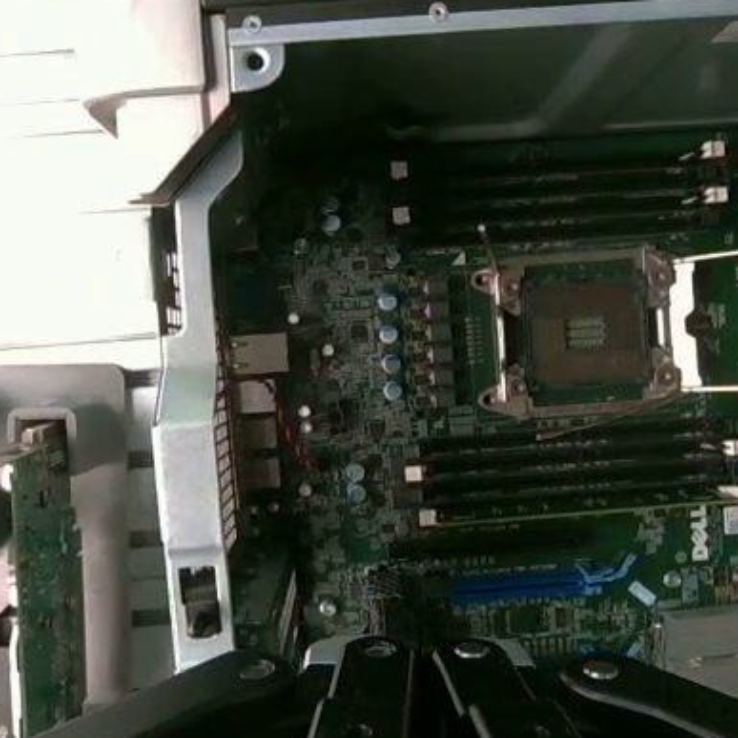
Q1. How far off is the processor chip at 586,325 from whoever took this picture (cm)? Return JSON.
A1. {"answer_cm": 35.0}

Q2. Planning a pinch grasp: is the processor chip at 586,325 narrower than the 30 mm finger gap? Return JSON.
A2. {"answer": false}

